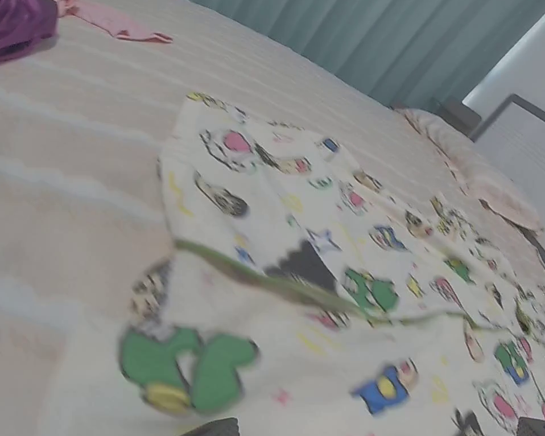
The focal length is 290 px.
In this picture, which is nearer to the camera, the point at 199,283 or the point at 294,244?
the point at 199,283

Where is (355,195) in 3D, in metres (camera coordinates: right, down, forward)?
(0.083, -0.025, 0.296)

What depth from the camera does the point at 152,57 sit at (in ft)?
1.28

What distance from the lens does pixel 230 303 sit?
5.49 inches

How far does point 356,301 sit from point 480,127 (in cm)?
150.5

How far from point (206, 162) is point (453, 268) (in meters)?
0.27

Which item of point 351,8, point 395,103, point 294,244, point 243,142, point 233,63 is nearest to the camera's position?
point 294,244

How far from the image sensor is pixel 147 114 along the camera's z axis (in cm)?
27.2

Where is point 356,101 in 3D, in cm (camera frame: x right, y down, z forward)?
(24.6, -37.8, 89.8)

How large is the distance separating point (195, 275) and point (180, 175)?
0.275 ft

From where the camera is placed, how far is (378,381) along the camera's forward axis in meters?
0.13

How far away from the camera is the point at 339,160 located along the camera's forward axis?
33.2 centimetres

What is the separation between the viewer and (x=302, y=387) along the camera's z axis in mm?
114

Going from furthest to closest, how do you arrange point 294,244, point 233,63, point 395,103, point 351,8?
point 395,103
point 351,8
point 233,63
point 294,244

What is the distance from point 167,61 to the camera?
15.67 inches

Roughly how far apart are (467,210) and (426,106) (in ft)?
4.16

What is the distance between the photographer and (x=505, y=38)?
1202 mm

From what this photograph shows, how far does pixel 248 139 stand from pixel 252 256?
14.0cm

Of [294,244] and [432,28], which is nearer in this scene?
[294,244]

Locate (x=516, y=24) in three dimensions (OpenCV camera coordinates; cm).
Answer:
(120.4, -117.9, 113.5)

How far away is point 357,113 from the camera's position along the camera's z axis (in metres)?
0.72

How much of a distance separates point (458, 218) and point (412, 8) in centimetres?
132.6

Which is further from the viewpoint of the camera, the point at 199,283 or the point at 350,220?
the point at 350,220
